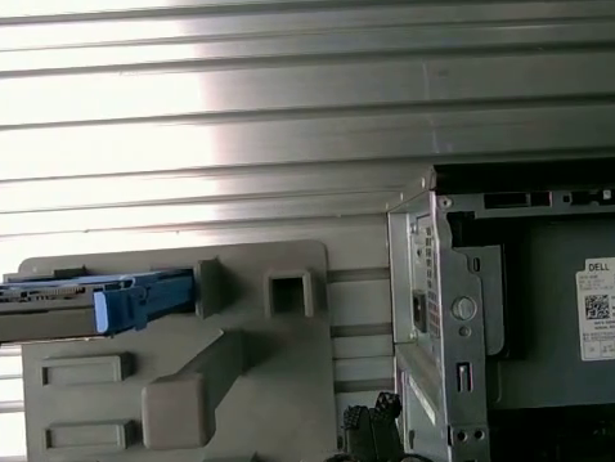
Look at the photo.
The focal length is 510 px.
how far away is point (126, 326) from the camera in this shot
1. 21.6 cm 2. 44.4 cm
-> 1.
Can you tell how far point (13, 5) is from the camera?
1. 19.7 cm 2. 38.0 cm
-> 2.
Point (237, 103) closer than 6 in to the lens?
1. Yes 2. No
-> 2.
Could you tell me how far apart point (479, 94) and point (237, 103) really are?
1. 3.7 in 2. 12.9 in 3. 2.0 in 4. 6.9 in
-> 4.
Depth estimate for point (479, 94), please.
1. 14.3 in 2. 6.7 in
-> 1.
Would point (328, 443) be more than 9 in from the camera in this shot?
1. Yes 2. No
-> 1.
